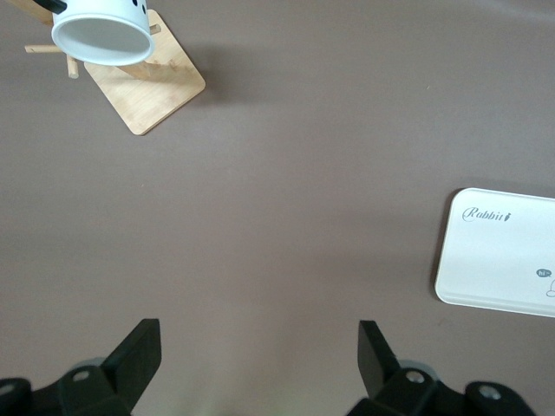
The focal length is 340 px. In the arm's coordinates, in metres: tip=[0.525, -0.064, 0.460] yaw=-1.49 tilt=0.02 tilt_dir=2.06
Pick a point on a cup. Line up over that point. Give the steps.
Cup: at (100, 35)
Going straight down, the gripper lands at: (280, 220)
Offset right in the picture: about -0.190 m
Offset up in the picture: about 0.240 m
Picture right, in the arm's axes = (cos(yaw), sin(yaw)) = (cos(-1.49), sin(-1.49)) = (0.081, -0.997)
Picture up, in the arm's axes = (-sin(yaw), cos(yaw)) = (0.997, 0.081)
Move = offset right * picture right + offset up * picture up = -0.190 * (0.081, -0.997) + 0.240 * (0.997, 0.081) = (0.224, 0.209) m
New position = tip + move = (0.525, -0.064) + (0.224, 0.209) = (0.749, 0.145) m
Length of the move = sqrt(0.224^2 + 0.209^2) = 0.306 m
Already lined up (within 0.02 m)? 0.306 >= 0.02, so no
